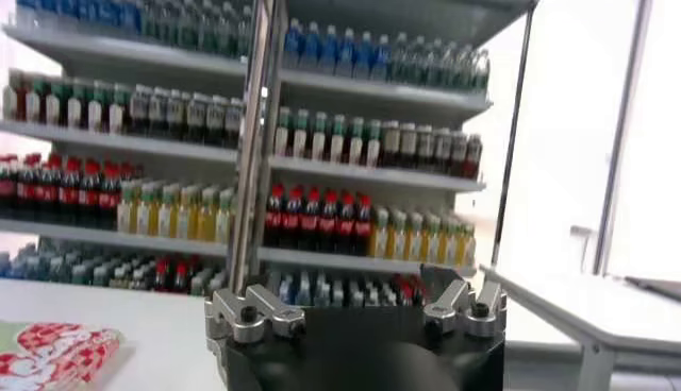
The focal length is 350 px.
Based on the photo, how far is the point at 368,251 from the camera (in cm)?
142.7

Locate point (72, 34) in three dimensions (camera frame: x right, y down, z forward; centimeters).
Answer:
(-98.3, -59.8, 126.7)

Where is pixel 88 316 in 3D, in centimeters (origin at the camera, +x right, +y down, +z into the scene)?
(-38.9, 17.7, 53.3)

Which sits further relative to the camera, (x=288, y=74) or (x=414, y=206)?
(x=414, y=206)

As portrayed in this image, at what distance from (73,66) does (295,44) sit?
102.7 centimetres

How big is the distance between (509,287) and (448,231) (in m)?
0.372

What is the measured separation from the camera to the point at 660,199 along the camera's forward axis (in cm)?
210.3

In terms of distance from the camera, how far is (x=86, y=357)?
1.303ft

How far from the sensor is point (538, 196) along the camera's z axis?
2032 millimetres

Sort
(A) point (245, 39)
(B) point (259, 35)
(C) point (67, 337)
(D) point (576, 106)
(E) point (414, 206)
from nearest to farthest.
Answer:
(C) point (67, 337)
(B) point (259, 35)
(A) point (245, 39)
(E) point (414, 206)
(D) point (576, 106)

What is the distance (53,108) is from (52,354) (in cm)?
125.2

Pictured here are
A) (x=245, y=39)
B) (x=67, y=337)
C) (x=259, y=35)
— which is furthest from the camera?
(x=245, y=39)

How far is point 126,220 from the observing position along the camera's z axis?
4.294 ft

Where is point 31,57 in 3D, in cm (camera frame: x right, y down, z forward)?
(-155.2, -70.3, 173.9)

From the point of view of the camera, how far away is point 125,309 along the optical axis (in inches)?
22.42

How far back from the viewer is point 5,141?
5.815 ft

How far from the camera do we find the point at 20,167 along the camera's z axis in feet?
4.179

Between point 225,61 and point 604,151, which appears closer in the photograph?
point 225,61

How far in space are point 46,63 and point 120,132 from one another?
2.798 feet

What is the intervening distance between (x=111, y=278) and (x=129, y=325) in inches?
39.23

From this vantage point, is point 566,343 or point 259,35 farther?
point 566,343

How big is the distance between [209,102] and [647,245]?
100.44 inches

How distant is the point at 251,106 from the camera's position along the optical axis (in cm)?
119.6
